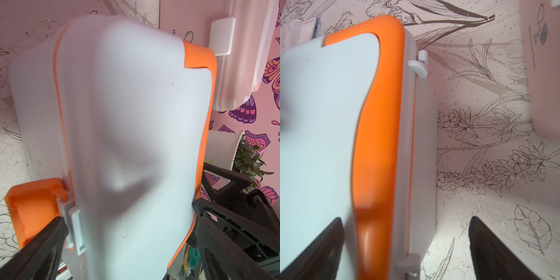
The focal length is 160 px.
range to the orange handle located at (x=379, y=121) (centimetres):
10.2
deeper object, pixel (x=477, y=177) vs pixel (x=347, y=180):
pixel (x=477, y=177)
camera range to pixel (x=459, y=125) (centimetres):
24.3
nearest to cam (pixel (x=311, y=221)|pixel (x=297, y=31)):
pixel (x=311, y=221)
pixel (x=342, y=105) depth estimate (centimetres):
11.3
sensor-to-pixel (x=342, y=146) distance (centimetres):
10.6
